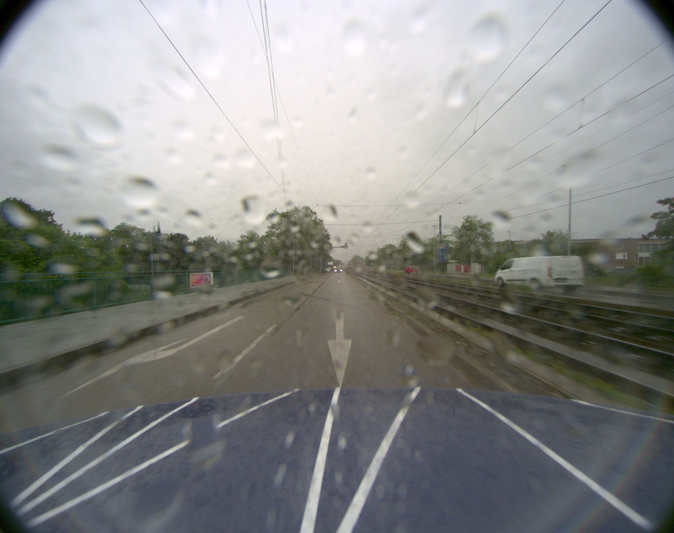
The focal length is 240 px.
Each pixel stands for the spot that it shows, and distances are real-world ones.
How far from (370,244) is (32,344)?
145ft

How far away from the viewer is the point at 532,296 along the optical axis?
11.2 meters

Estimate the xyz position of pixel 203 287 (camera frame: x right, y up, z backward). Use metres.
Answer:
(-8.31, -1.11, -14.65)

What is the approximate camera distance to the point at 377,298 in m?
11.3

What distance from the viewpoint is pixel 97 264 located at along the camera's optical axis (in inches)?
1173

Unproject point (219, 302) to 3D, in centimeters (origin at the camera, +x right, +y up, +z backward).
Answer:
(-549, -154, -1095)

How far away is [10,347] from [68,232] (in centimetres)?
3630

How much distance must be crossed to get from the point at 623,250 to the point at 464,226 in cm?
6083

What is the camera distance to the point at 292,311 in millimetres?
9043

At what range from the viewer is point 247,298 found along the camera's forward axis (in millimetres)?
12442

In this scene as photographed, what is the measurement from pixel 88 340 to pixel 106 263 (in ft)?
115

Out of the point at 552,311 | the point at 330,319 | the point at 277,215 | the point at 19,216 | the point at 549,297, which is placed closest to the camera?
the point at 330,319

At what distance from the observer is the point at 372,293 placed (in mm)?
13223

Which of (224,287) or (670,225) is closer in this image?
(224,287)

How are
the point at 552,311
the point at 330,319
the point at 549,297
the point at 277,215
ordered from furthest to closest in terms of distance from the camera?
the point at 277,215, the point at 549,297, the point at 552,311, the point at 330,319

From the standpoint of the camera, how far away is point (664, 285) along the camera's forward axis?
1224cm

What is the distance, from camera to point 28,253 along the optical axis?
24.3 m

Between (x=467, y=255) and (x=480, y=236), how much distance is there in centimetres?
759

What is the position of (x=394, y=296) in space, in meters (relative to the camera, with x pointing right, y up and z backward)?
(2.82, -1.35, -11.83)

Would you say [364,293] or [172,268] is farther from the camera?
[172,268]

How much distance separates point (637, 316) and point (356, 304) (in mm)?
8828

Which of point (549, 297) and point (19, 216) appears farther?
point (19, 216)

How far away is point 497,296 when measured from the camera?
1188 centimetres
